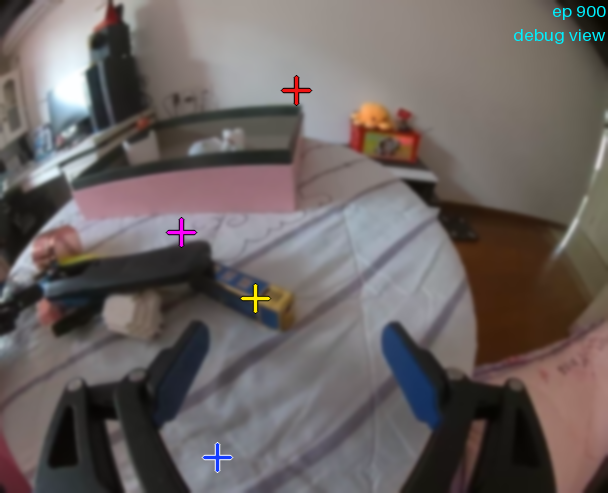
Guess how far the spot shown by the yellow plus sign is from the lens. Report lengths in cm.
12.6 centimeters
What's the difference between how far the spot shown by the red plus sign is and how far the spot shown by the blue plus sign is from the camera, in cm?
100.2 centimeters
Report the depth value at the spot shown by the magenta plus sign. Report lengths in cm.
19.9 centimeters
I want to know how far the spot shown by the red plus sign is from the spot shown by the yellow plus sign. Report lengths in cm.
125.9 centimeters
